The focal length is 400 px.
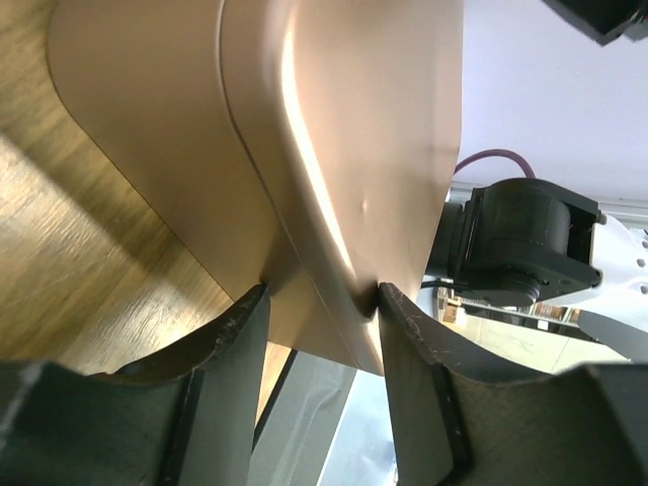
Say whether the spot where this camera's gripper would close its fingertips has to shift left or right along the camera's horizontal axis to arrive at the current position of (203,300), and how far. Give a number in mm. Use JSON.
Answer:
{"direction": "left", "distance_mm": 49}

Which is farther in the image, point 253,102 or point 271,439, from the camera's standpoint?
point 271,439

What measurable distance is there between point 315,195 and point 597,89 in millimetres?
558

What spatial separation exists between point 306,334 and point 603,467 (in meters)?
0.147

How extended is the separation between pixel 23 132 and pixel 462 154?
637mm

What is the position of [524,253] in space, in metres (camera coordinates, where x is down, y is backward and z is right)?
(0.005, -0.263, 0.132)

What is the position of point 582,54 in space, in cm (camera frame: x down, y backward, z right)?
(-22.9, -46.6, 30.4)

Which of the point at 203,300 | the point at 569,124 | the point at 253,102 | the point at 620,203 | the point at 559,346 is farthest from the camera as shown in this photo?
the point at 559,346

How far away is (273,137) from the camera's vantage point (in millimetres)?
85

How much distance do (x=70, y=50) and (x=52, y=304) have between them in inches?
2.58

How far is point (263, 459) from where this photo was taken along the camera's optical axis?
0.226 meters

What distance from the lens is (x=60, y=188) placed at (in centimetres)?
10.4

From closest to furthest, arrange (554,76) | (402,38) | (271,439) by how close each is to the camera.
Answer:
(402,38), (271,439), (554,76)

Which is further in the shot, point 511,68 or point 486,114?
point 486,114

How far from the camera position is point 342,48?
99mm

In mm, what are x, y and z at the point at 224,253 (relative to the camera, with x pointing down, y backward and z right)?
(3, -140, -36)

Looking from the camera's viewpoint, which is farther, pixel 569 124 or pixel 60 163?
pixel 569 124

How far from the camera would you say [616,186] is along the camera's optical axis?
599 mm

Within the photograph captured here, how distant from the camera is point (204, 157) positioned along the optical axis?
0.097 metres

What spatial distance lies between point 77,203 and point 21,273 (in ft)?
0.075

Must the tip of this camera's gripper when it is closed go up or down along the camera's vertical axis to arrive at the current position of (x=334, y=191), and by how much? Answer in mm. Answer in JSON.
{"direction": "up", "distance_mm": 32}

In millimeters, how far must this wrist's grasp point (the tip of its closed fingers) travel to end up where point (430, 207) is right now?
101

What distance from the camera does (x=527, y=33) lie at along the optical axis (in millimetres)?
469

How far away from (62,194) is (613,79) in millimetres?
594

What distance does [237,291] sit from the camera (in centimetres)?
16.7

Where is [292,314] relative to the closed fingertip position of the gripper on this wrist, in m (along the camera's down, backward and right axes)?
(0.010, -0.011, -0.013)

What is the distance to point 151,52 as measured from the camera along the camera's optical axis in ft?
0.273
